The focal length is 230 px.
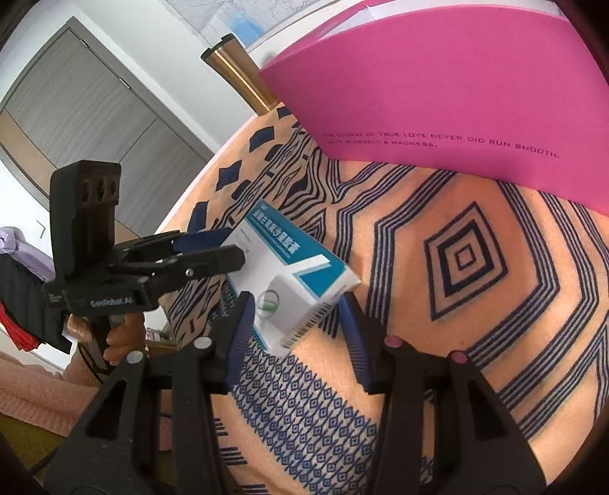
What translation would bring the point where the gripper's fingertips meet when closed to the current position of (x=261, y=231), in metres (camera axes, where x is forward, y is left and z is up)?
(0.043, 0.026, 0.042)

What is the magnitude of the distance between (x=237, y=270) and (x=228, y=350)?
3.47 inches

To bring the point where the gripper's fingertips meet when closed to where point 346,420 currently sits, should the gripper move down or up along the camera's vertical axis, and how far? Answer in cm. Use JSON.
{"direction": "down", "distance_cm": 5.1}

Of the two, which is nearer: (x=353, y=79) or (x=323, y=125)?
(x=353, y=79)

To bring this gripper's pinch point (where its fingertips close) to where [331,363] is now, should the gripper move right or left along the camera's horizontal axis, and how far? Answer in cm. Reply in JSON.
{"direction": "right", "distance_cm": 1.8}

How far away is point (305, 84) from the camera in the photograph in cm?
13.5

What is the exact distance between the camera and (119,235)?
42.64 inches

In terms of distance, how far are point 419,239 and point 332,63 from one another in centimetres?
11.3

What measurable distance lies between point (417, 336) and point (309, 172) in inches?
6.66

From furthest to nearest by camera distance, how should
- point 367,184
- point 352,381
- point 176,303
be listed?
point 176,303 → point 367,184 → point 352,381

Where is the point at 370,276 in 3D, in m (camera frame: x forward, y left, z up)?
(0.126, -0.042, -0.021)

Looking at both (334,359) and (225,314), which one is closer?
(334,359)

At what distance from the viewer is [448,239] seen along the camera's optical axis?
10.8cm

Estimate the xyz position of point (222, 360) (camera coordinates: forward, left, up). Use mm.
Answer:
(70, 25, -42)

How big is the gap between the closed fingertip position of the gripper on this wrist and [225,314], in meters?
0.076

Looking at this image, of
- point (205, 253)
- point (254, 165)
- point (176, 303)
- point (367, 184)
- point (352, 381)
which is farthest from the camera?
point (254, 165)

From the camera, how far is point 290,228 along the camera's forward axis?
158 millimetres

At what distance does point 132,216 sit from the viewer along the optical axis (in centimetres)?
112.7

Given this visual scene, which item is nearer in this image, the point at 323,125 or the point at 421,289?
the point at 421,289

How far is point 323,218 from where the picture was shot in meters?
0.170

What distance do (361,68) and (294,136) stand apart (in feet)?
0.638

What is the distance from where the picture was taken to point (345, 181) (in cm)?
18.1

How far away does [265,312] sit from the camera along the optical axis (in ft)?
0.418

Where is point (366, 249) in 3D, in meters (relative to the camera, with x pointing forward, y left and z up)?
(0.137, -0.043, -0.006)

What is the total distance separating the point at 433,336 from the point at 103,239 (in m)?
0.231

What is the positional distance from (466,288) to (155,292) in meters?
0.163

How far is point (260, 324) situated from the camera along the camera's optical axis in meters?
0.125
